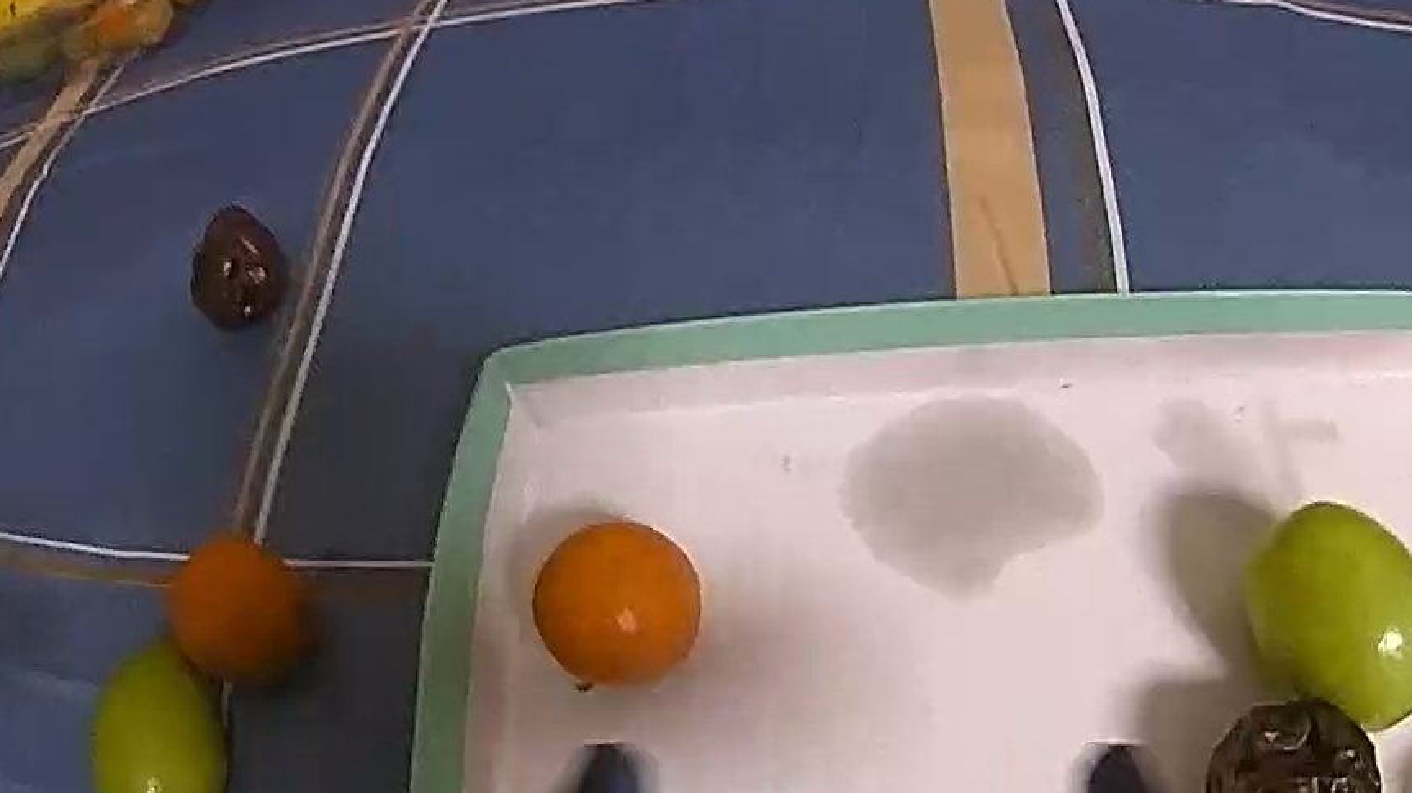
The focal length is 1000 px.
If a robot used the orange at pixel (x=617, y=600)'s position as its estimate of where the green fruit at pixel (x=1345, y=623) is, which way would that estimate be off in the image, right or left?
=> left
With pixel x increasing to the right, is the green fruit at pixel (x=1345, y=623)'s x-coordinate minus the image centre's x negative or positive?
=> positive
Suppose the dark fruit at pixel (x=1290, y=777) gets carried past the orange at pixel (x=617, y=600) to its far side. Would it go right or left across the image?
=> left
Once the photo is flipped left to right, which side of the frame holds the dark fruit at pixel (x=1290, y=777), left or right?
=> left
